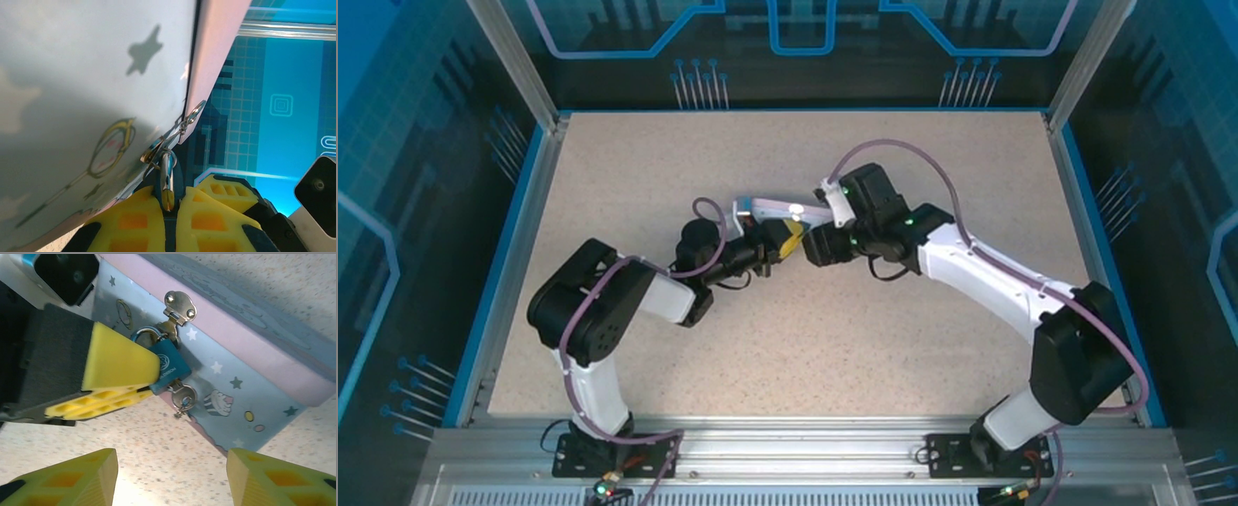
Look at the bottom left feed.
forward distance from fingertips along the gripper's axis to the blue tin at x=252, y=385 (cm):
2.7
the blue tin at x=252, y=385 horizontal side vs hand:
right
